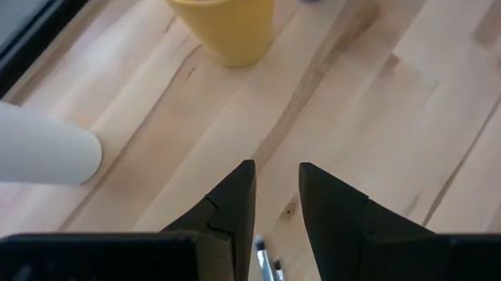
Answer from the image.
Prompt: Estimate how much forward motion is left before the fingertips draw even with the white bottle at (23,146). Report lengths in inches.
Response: About 2.5 inches along the axis.

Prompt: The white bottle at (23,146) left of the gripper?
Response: yes

